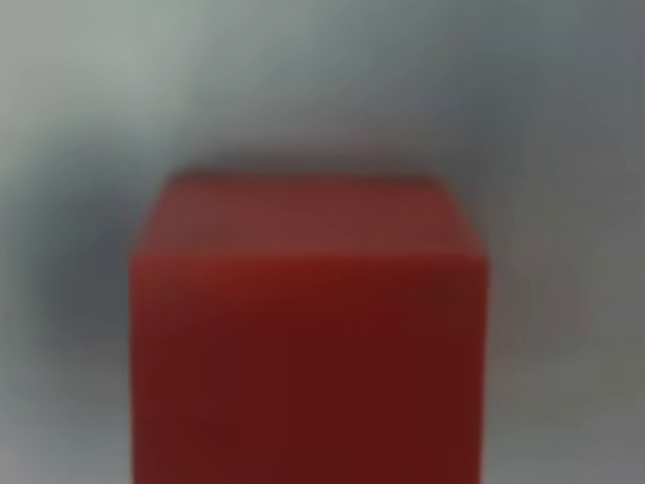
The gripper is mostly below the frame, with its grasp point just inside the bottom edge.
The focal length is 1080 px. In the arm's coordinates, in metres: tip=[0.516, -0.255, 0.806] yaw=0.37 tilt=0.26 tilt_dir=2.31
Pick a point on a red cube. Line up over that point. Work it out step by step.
Red cube: pixel (305, 373)
Spot straight below the gripper: (268, 451)
Offset right in the image ≈ 0.004 m
Offset up in the image ≈ 0.009 m
Image right, in the arm's axes = (cos(yaw), sin(yaw)) = (cos(0.37), sin(0.37)) = (0.932, 0.362)
Image up, in the arm's axes = (-sin(yaw), cos(yaw)) = (-0.362, 0.932)
Move = offset right · image right + offset up · image up = 0.004 · (0.932, 0.362) + 0.009 · (-0.362, 0.932) = (0.000, 0.010) m
Goal = tip + move = (0.516, -0.255) + (0.000, 0.010) = (0.516, -0.245) m
Distance to move = √(0.000² + 0.010²) = 0.010 m
Lined up already (within 0.02 m)? 0.010 < 0.02, so yes
